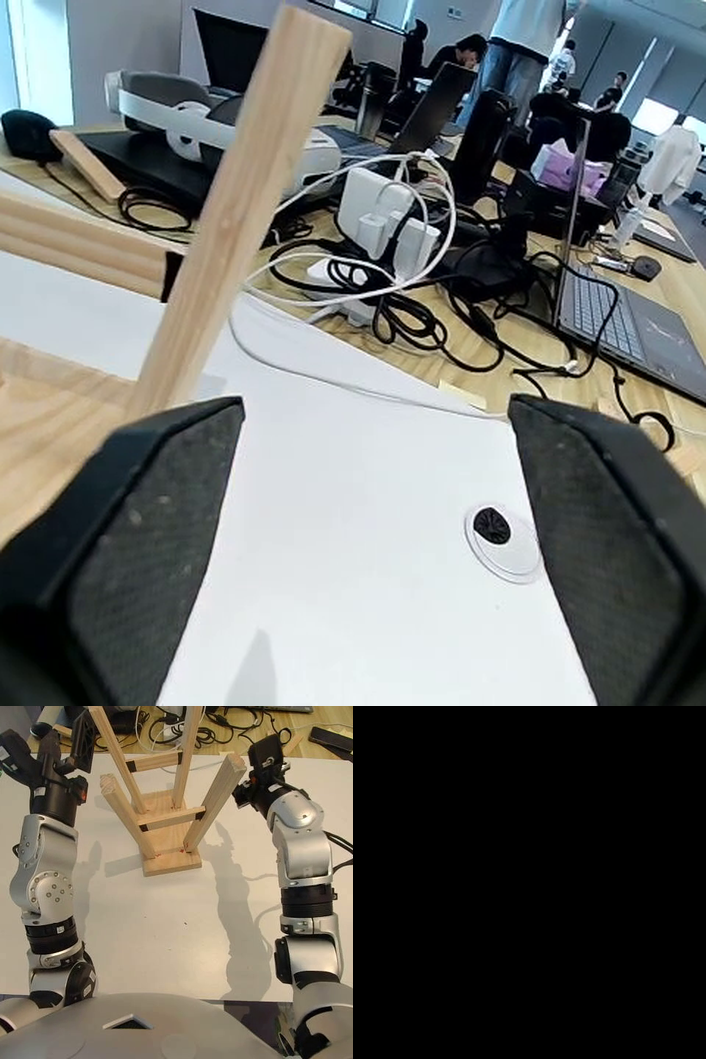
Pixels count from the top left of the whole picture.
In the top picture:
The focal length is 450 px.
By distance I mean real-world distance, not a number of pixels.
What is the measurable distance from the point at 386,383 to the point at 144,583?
0.337 metres

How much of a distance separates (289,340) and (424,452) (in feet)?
0.516

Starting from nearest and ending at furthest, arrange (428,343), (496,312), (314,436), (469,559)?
(469,559)
(314,436)
(428,343)
(496,312)

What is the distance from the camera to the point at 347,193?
55.8 cm

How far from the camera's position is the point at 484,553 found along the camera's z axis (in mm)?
281

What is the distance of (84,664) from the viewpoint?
2.00 inches

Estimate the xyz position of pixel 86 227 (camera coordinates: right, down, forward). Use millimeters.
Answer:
(-111, -52, 197)

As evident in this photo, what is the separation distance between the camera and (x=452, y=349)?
19.52 inches

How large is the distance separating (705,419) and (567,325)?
0.201 metres

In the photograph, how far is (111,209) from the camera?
1.669 ft

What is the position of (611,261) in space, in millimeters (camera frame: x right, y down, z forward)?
(586, -208, 999)

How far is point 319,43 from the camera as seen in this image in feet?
0.536

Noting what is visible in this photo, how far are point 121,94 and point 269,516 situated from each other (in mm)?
569

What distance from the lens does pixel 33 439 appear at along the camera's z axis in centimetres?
23.2

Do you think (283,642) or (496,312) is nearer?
(283,642)

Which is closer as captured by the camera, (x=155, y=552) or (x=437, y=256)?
(x=155, y=552)

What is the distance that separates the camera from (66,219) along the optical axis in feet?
0.640
